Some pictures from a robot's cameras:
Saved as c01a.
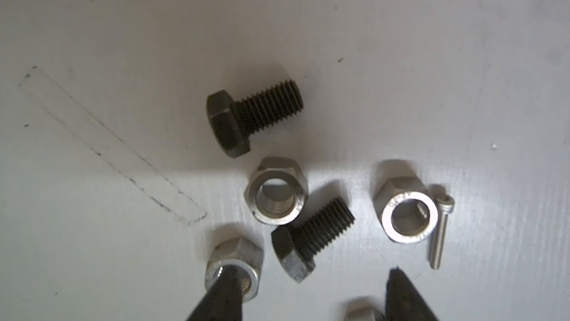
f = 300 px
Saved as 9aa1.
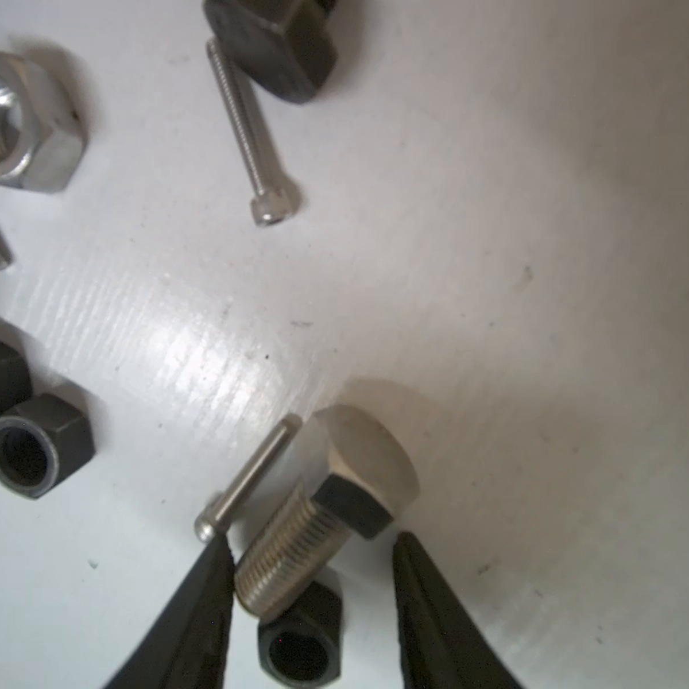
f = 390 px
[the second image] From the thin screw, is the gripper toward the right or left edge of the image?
Right.
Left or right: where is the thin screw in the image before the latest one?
Right.
